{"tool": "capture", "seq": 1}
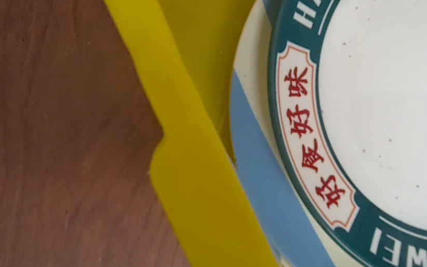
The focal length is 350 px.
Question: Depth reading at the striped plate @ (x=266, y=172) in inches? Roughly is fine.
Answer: 7

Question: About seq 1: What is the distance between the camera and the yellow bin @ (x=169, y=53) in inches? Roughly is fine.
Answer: 4

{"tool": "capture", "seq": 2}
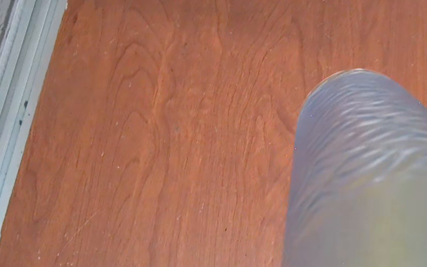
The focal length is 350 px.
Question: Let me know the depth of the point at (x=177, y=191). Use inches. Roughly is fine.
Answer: 16

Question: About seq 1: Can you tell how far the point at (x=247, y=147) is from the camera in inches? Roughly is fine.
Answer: 7

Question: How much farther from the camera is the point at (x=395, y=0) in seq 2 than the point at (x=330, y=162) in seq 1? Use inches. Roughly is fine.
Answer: 9

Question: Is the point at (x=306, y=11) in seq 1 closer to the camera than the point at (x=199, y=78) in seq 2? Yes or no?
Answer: yes

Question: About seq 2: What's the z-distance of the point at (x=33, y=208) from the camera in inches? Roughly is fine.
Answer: 17

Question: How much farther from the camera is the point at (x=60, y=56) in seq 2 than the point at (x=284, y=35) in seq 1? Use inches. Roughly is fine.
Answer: 11

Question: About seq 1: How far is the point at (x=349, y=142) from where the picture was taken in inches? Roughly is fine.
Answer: 7

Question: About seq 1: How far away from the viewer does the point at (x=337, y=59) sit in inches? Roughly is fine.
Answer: 7

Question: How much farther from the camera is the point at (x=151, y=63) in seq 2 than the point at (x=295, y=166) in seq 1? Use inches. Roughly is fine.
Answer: 10

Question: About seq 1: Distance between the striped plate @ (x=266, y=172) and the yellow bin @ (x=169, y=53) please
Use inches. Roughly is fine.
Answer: 4

